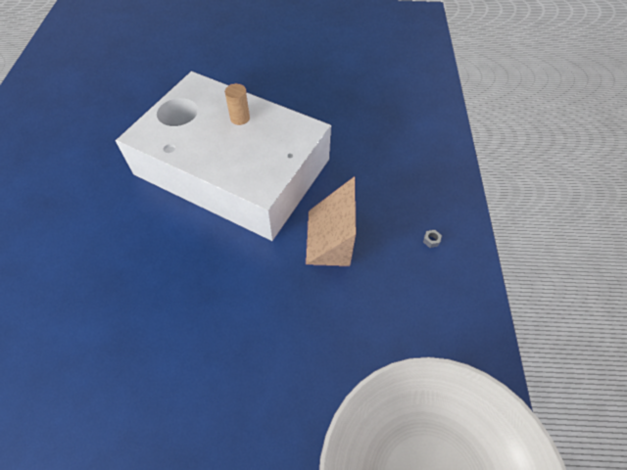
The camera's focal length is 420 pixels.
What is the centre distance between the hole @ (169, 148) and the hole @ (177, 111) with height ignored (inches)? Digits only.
2
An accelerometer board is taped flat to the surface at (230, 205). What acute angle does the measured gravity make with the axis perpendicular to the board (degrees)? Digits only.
90
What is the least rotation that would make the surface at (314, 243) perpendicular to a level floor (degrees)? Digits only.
36
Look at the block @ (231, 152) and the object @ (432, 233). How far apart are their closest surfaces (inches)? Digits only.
6
